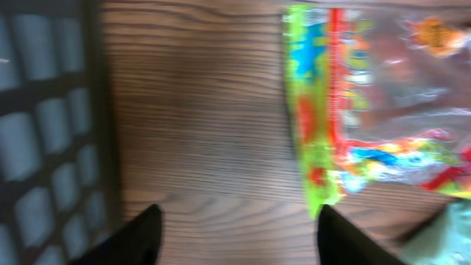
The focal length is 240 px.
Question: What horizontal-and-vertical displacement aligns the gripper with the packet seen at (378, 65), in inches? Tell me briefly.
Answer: The move is 3.4 inches right and 1.8 inches up.

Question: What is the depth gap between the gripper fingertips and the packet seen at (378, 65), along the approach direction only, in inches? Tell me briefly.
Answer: Approx. 3.1 inches.

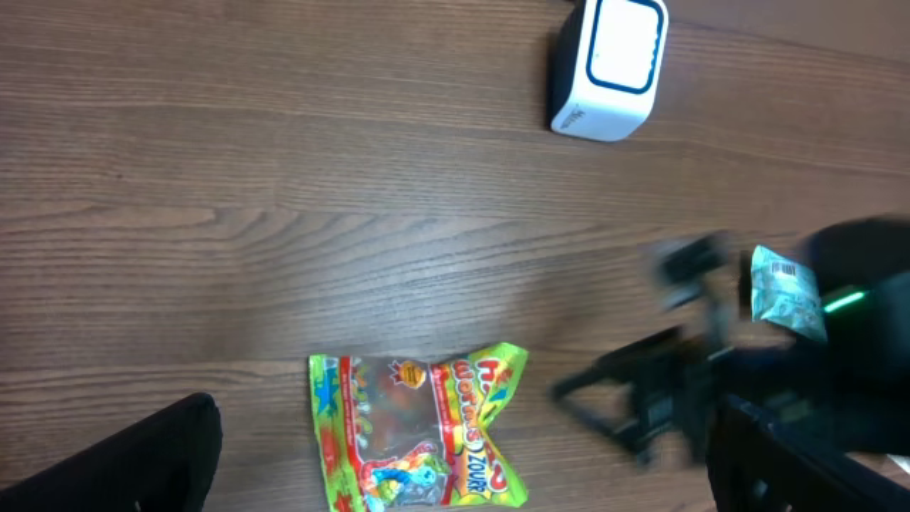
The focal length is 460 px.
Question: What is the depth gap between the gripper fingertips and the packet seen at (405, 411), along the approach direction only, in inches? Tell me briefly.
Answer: Approx. 7.7 inches.

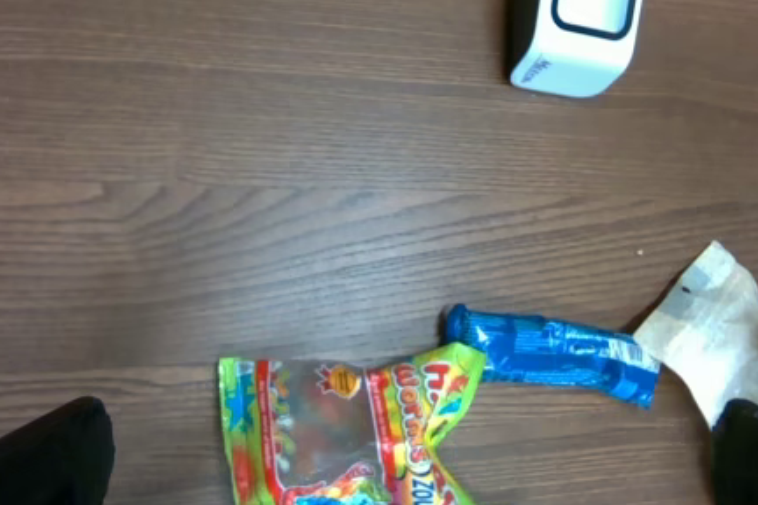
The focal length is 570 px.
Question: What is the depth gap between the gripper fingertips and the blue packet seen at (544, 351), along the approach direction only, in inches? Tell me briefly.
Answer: Approx. 10.5 inches.

